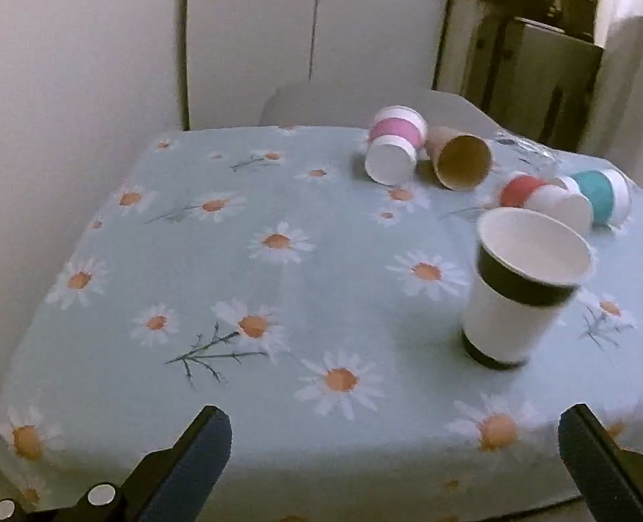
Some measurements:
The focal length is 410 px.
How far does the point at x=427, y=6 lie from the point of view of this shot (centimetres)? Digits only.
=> 135.1
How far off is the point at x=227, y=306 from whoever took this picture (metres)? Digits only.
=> 0.299
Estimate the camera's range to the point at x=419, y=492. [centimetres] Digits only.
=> 23.1
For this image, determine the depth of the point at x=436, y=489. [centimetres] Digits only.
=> 23.2
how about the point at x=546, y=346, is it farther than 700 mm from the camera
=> No.
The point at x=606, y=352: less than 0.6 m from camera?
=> Yes.
